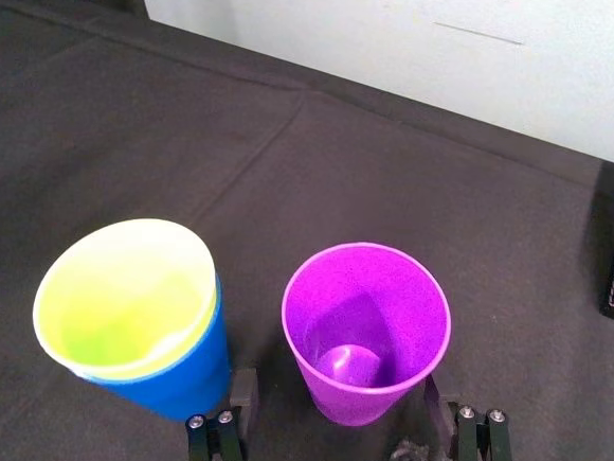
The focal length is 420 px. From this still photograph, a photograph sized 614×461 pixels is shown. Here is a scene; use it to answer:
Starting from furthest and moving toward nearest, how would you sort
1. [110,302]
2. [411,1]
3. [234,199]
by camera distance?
1. [411,1]
2. [234,199]
3. [110,302]

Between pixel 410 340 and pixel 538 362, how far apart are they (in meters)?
0.090

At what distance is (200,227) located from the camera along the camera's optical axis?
29.1 centimetres

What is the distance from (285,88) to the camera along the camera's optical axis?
0.398m

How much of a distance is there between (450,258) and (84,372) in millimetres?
218

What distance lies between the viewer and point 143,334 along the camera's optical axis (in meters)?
0.203

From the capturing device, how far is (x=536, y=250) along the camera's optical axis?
10.82 inches

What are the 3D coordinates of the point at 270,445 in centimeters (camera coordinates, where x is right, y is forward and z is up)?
(-1.8, 20.1, -10.6)

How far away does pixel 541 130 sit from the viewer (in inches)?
23.65

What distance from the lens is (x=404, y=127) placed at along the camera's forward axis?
1.177ft

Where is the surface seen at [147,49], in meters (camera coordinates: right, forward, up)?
(-0.168, 0.447, 0.190)

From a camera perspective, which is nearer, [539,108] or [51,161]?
[51,161]

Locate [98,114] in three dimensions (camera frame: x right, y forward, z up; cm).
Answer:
(-18.4, 37.5, 10.2)

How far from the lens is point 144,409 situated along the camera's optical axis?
8.35 inches

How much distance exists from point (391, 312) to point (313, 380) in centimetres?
6.0

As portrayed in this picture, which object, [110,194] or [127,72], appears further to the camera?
[127,72]

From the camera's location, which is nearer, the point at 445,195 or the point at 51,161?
the point at 445,195

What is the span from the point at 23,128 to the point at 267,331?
29.1 centimetres

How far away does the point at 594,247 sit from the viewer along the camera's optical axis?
0.903 feet

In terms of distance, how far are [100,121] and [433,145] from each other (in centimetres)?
28.7

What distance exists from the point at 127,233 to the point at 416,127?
267mm

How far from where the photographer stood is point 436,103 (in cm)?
66.2

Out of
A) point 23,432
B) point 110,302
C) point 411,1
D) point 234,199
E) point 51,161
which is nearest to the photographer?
point 110,302
